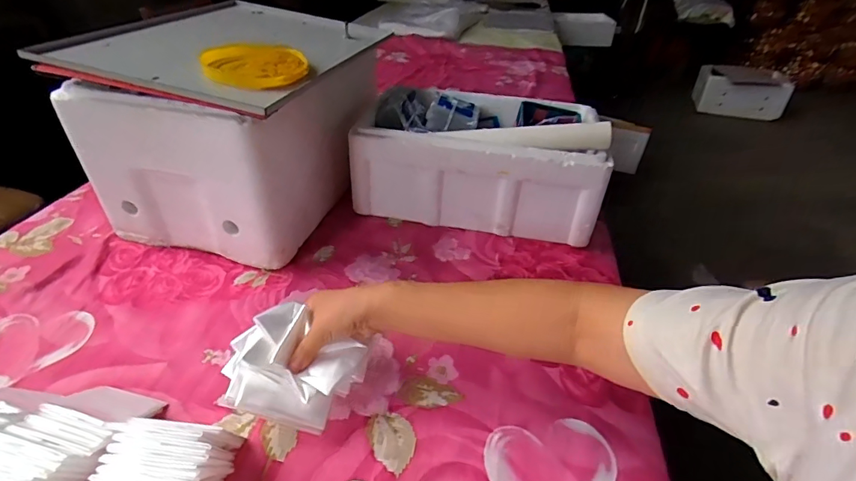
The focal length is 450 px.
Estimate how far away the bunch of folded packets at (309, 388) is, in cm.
44.6
